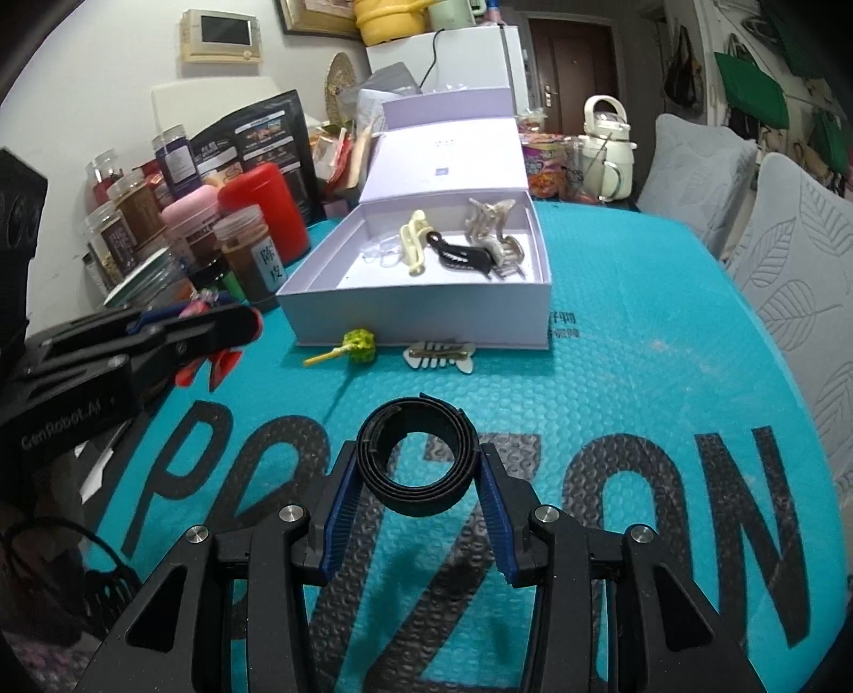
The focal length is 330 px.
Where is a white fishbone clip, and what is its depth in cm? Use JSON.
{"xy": [440, 356], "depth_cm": 24.6}
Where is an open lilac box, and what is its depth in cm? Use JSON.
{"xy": [426, 314], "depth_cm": 24.0}
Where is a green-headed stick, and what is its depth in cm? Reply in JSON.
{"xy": [358, 345], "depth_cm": 24.5}
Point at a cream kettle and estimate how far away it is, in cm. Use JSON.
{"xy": [608, 149], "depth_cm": 38.2}
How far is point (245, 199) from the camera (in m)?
0.354
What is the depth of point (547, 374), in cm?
21.9
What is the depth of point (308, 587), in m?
0.142
